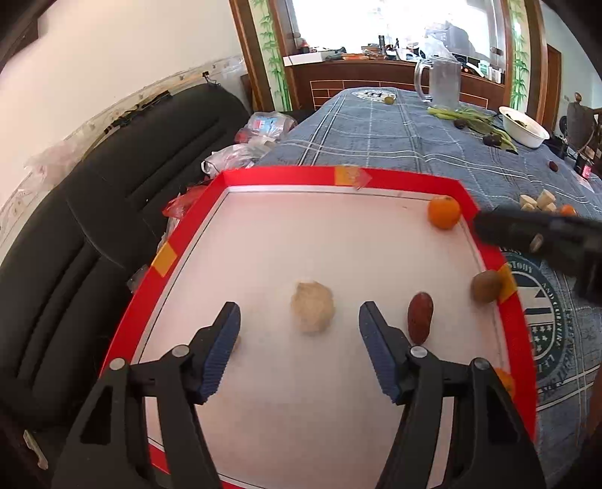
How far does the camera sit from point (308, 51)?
Measured from the camera, point (308, 51) is 94.3 centimetres away.
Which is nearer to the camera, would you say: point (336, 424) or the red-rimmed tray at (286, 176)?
Looking at point (336, 424) and the red-rimmed tray at (286, 176), what sits nearer the lens is point (336, 424).
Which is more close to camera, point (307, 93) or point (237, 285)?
Between point (307, 93) and point (237, 285), the one closer to the camera is point (237, 285).
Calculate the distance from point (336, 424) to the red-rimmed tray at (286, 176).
Point (336, 424) and the red-rimmed tray at (286, 176) are 22.0 centimetres apart.
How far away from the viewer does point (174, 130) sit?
Measured from the camera, point (174, 130) is 77.5 centimetres away.
